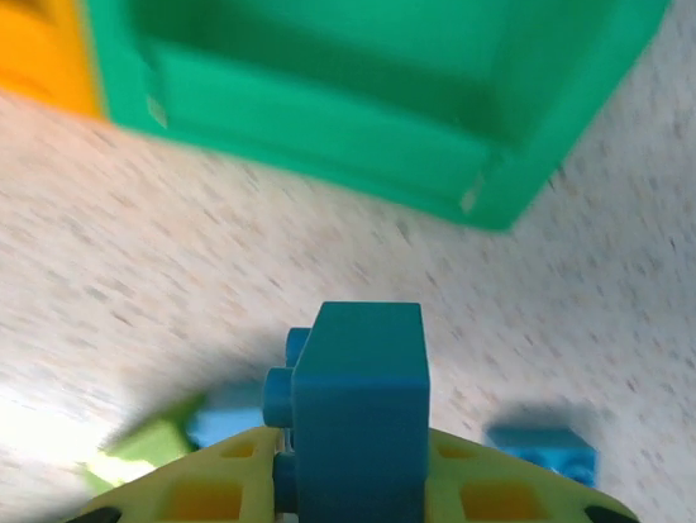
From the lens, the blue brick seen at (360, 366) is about 6.9 cm away.
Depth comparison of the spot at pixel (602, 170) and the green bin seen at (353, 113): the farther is the spot at pixel (602, 170).
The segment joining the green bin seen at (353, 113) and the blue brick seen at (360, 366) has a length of 8.0 cm.
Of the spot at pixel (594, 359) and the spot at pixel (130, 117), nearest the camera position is the spot at pixel (130, 117).
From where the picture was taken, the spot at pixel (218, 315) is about 17.5 cm away.
